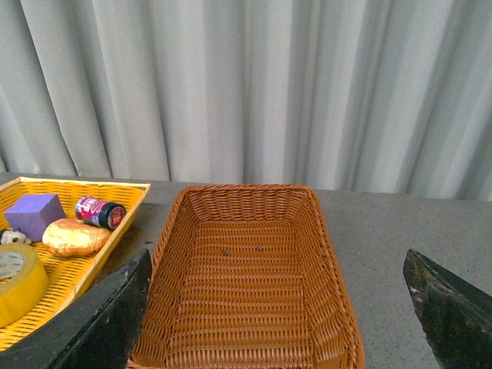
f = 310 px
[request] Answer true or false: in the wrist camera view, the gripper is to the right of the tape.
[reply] True.
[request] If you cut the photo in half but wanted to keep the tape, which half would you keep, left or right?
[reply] Left.
